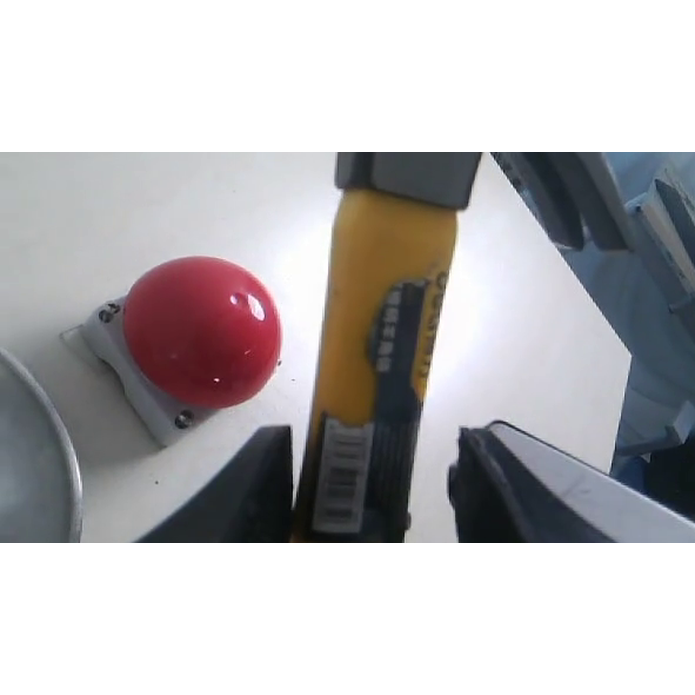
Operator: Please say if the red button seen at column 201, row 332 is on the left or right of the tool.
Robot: left
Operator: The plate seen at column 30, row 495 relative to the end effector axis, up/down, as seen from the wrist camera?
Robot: 0.092 meters down
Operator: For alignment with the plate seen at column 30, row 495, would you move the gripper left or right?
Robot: left
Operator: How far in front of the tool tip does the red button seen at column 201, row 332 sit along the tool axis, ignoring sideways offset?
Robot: 0.170 meters
